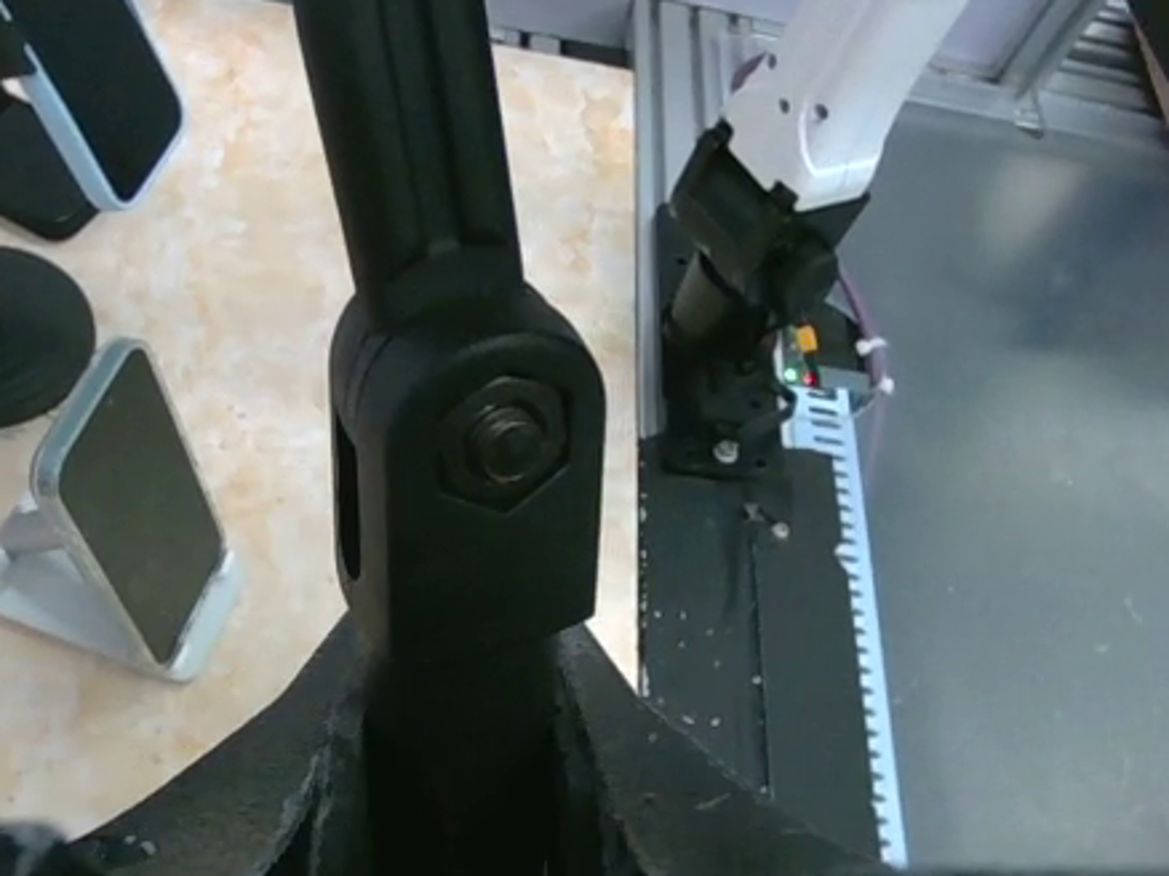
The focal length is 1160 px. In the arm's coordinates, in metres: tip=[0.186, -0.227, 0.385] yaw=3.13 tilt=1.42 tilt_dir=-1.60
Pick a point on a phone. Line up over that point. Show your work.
Phone: at (124, 503)
Going straight down, the gripper lands at: (461, 638)
Offset right in the image ≈ -0.102 m
Offset up in the image ≈ 0.166 m
Image right, in the arm's axes = (cos(yaw), sin(yaw)) = (cos(3.13), sin(3.13)) = (-1.000, 0.012)
Image up, in the arm's axes = (-sin(yaw), cos(yaw)) = (-0.012, -1.000)
Move = offset right × image right + offset up × image up = -0.102 × (-1.000, 0.012) + 0.166 × (-0.012, -1.000) = (0.100, -0.167) m
New position = tip + move = (0.186, -0.227) + (0.100, -0.167) = (0.286, -0.394) m
Distance to move = √(0.100² + (-0.167)²) = 0.195 m
Already lined up (within 0.02 m)? 0.195 ≥ 0.02, so no
